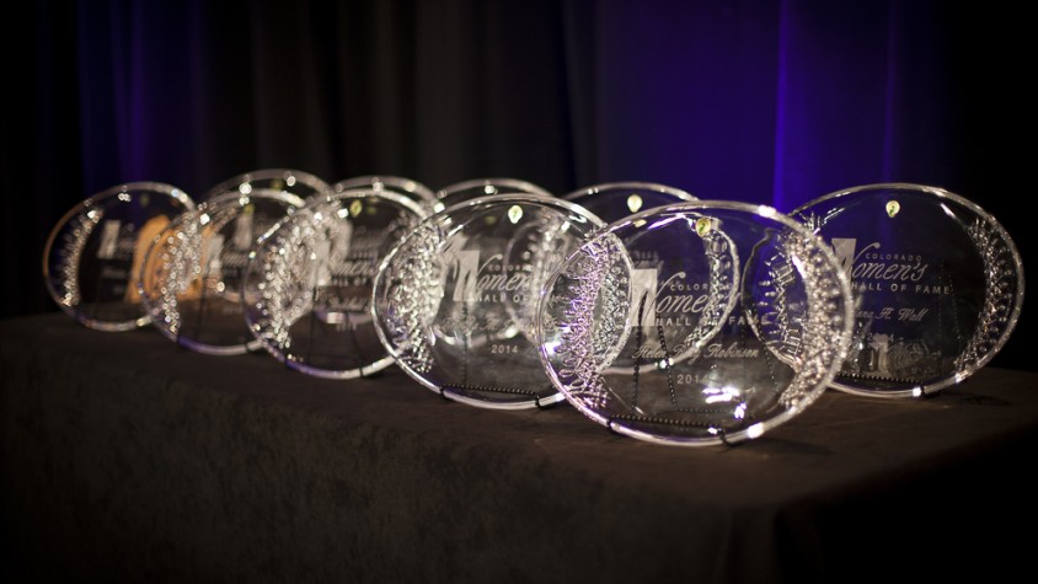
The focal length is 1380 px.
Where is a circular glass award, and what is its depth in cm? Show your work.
Location: (696, 323)
Edge pixels: (539, 341), (849, 306)
Apparent span = √((849 - 539)² + (341 - 306)²) = 312 px
Actual span ≈ 29.0 cm
Distance = focal length · actual span / apparent span = 1380 · 29.0 / 312 = 128.3 cm
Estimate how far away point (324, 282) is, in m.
1.615
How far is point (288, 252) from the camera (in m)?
1.639
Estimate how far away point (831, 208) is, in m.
1.409
